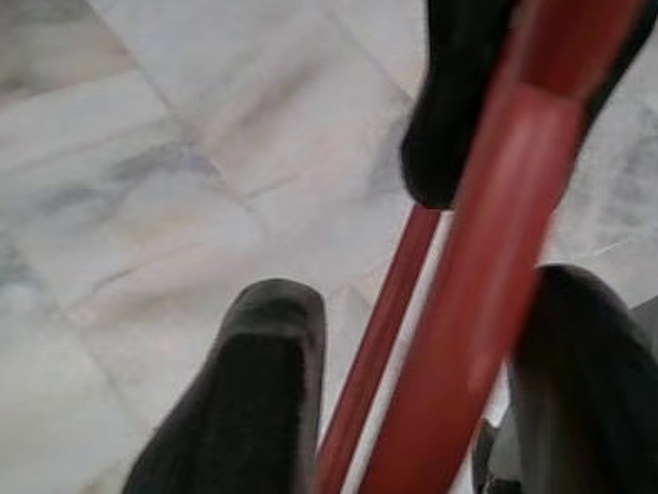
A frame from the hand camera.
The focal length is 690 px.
Please report the distance between the lens and pixel x=161, y=248. In cm, please. Number only. Answer: 92.1
does the camera sit more than 14 centimeters from pixel x=228, y=325 Answer: nope
So how far is pixel x=481, y=285 from pixel x=228, y=325, in cm? Number only. Answer: 2.9
Pixel x=32, y=290 vs pixel x=102, y=10: is the first one farther from the camera? Answer: nope
Quick one: depth of pixel x=350, y=81, in cm? Number only. Answer: 107.7
Has pixel x=481, y=285 got more than 10 centimeters of space between it and the camera? Answer: nope
How far from the camera would you say pixel x=173, y=59 is, in cm? Number only. Answer: 108.0
